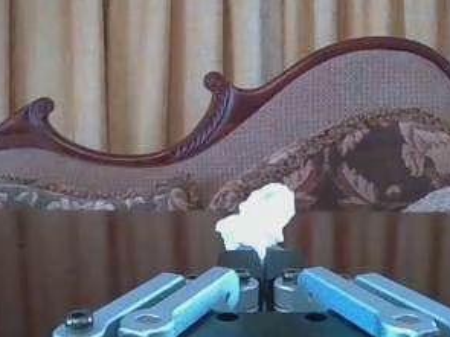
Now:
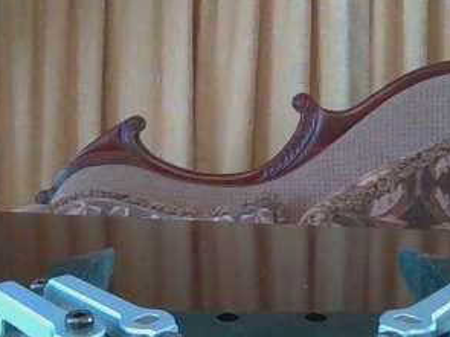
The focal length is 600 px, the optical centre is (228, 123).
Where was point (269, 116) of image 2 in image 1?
[182, 95]
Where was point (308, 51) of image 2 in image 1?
[221, 28]
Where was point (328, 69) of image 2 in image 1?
[241, 46]
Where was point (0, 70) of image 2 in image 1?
out of view
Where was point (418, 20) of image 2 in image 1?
out of view
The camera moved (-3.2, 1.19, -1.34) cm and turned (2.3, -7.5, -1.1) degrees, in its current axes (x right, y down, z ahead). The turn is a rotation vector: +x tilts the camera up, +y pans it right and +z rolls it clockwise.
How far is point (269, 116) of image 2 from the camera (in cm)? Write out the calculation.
Match in image 1: (182, 95)
Lens distortion: small
Without the rotation = (182, 95) rotated by (-2.3, 7.5, 1.1) degrees = (261, 119)
Parallax in x = 261 − 269 = -8 px, too small to triangulate
Depth ≈ 246.2 cm
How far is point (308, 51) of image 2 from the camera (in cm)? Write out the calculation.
Match in image 1: (221, 28)
Lens distortion: small
Without the rotation = (221, 28) rotated by (-2.3, 7.5, 1.1) degrees = (301, 53)
Parallax in x = 301 − 308 = -7 px, too small to triangulate
Depth ≈ 239.4 cm
